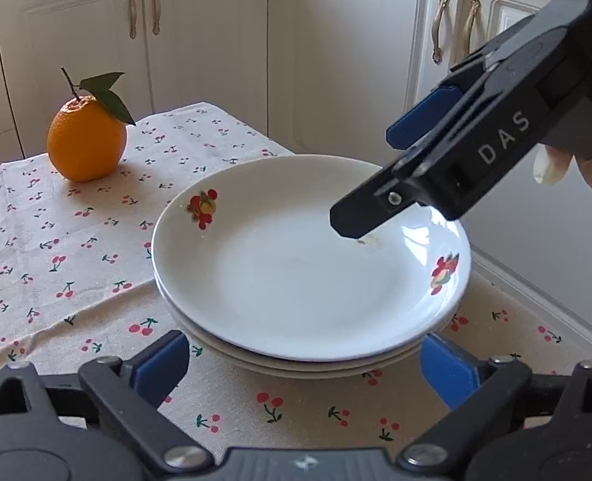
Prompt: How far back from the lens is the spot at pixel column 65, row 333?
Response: About 21.7 cm from the camera.

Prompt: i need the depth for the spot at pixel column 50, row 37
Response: Approximately 75.2 cm.

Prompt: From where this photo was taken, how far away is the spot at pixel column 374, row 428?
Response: Depth: 18.0 cm.

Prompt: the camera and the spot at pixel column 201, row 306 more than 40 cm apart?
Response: Nope.

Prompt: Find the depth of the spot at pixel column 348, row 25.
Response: Estimated at 85.6 cm.

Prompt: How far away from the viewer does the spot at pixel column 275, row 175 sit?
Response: 29.4 cm, roughly.

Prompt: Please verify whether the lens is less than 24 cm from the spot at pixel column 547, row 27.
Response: Yep.

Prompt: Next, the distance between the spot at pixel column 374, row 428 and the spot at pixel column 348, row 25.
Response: About 90.3 cm.

